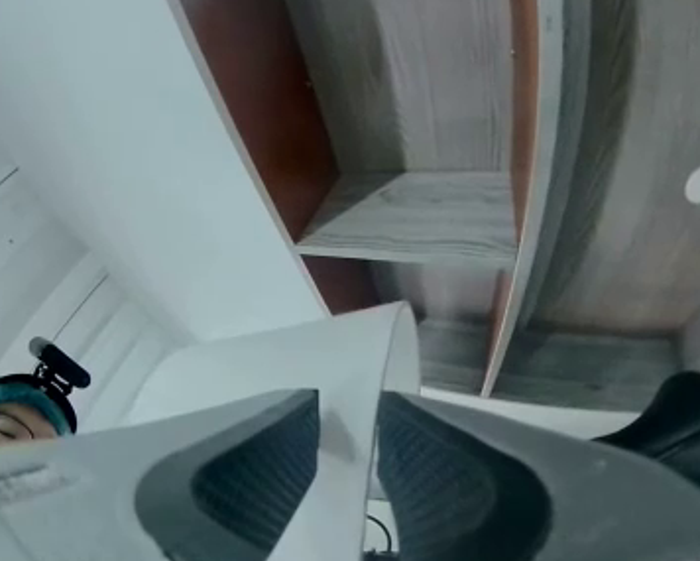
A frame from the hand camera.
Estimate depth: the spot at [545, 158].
141 millimetres
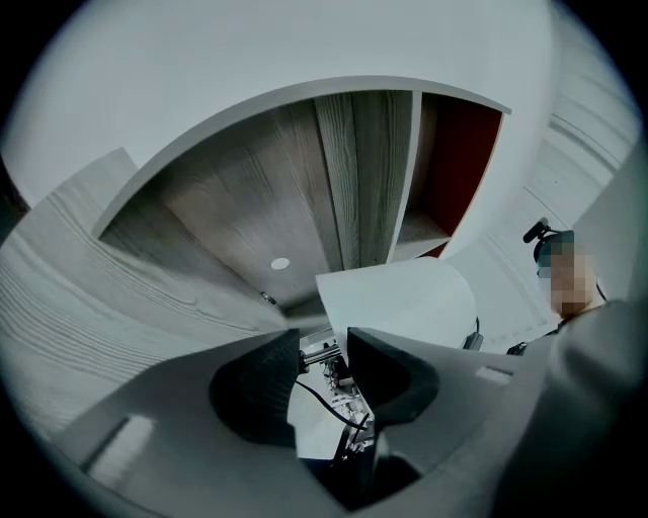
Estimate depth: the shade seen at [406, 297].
130 millimetres
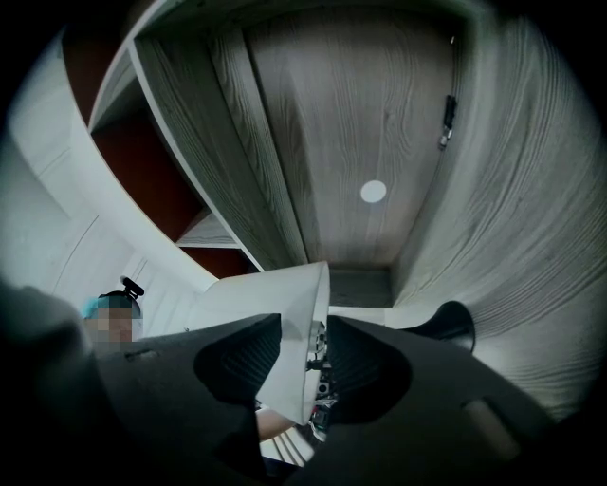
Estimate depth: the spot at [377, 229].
322 millimetres
